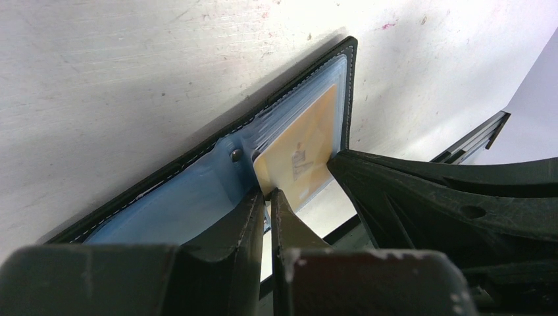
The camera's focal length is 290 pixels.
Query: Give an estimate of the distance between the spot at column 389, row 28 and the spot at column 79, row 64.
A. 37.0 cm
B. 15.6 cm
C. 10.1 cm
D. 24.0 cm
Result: B
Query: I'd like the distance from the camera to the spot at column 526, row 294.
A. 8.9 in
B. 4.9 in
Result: B
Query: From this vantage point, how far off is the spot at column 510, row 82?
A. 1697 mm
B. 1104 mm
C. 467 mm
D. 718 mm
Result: C
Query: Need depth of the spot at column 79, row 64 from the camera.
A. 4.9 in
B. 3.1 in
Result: B
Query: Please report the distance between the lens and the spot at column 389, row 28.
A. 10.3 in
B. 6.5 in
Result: B
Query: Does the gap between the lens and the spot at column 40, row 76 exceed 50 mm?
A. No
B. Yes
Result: B
